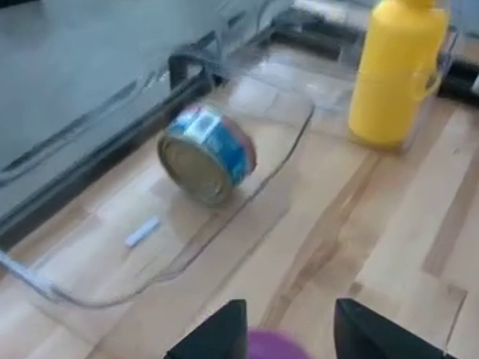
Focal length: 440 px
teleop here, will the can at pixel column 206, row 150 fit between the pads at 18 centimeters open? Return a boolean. true
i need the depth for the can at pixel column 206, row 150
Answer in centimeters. Approximately 37 centimeters.
